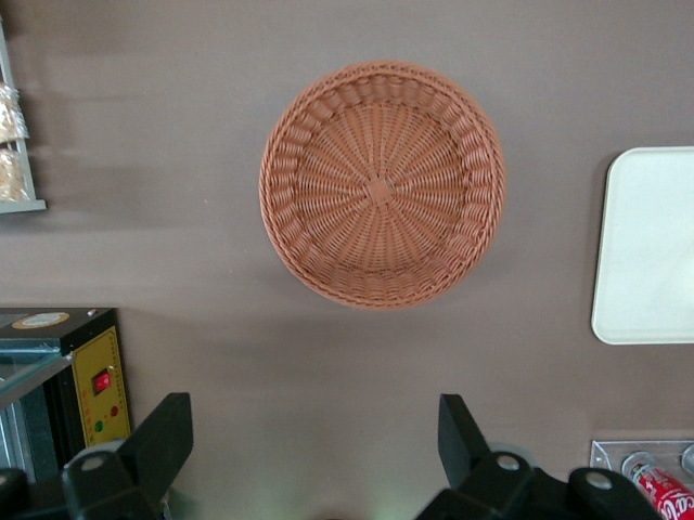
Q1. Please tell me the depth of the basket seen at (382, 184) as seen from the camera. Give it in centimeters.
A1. 54.0

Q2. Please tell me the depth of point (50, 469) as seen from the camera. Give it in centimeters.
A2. 51.0

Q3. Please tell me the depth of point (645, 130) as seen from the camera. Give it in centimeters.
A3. 53.2

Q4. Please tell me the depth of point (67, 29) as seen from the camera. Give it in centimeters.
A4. 52.3

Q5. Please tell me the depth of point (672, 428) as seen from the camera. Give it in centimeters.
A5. 62.2

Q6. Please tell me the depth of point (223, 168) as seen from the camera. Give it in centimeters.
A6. 55.5

